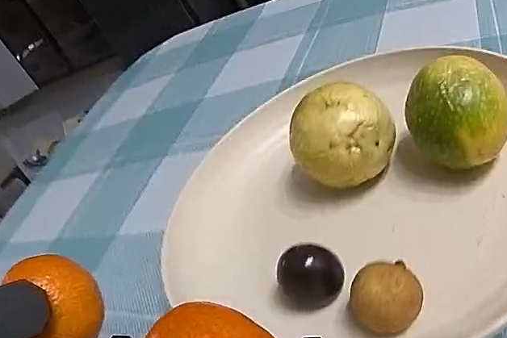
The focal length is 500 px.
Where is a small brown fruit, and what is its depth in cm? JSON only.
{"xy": [386, 298], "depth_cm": 16.0}
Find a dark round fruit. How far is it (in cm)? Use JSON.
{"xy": [310, 277], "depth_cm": 18.9}
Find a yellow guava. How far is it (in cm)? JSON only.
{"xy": [342, 135], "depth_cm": 20.7}
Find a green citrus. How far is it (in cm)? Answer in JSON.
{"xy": [456, 110], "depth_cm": 17.9}
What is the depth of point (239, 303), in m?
0.22
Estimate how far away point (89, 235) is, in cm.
35.0
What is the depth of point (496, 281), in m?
0.16
